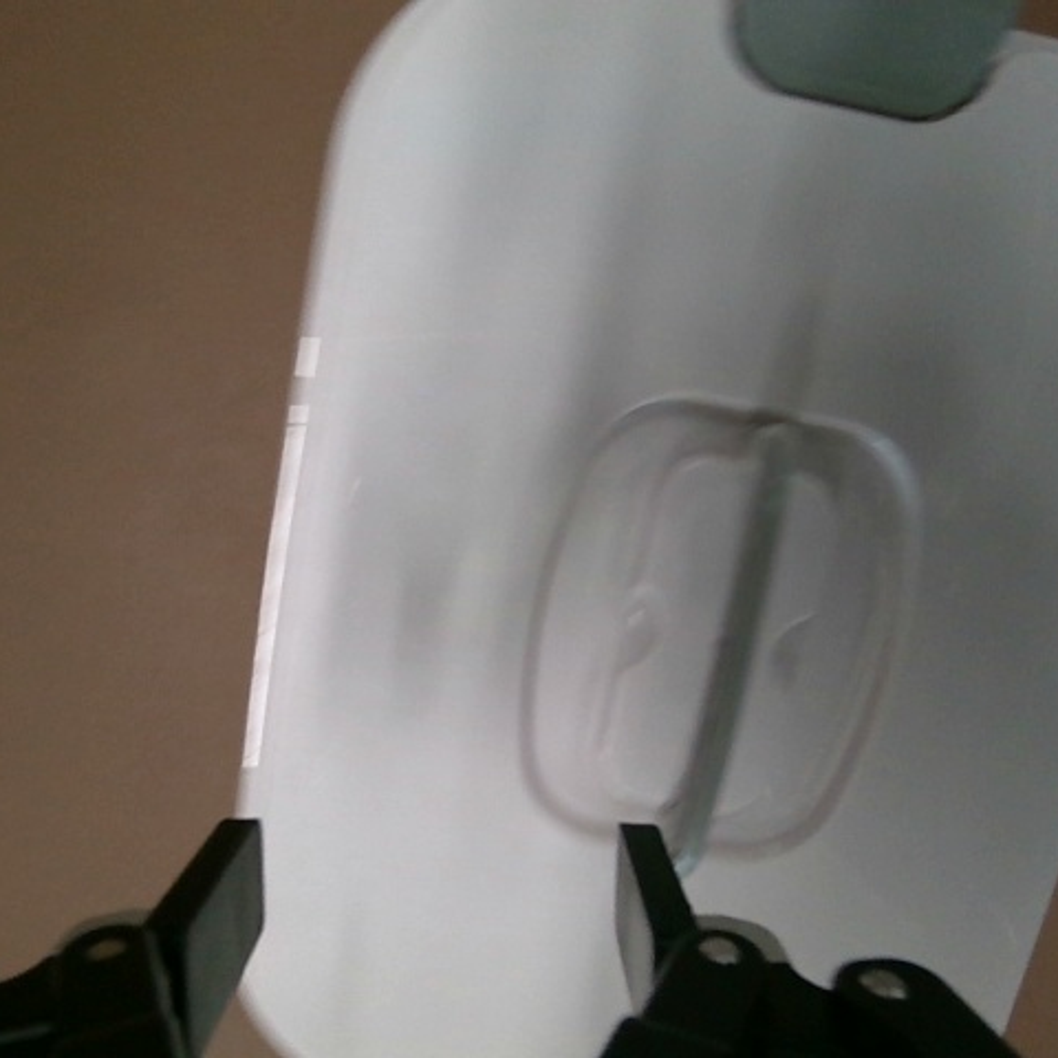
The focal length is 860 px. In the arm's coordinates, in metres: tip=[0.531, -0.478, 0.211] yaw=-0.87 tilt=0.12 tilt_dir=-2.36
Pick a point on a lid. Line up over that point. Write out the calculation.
Lid: pixel (510, 331)
Where the gripper would land: (452, 720)
Gap right in the image ≈ 0.018 m
Gap up in the image ≈ 0.102 m
Image right, in the arm's axes = (cos(yaw), sin(yaw)) = (cos(-0.87), sin(-0.87)) = (0.645, -0.764)
Image up, in the arm's axes = (-sin(yaw), cos(yaw)) = (0.764, 0.645)
Move = gap right · image right + gap up · image up = 0.018 · (0.645, -0.764) + 0.102 · (0.764, 0.645) = (0.090, 0.052) m
New position = tip + move = (0.531, -0.478) + (0.090, 0.052) = (0.621, -0.426) m
Distance to move = √(0.090² + 0.052²) = 0.104 m
Lined up already (within 0.02 m)? 0.104 ≥ 0.02, so no
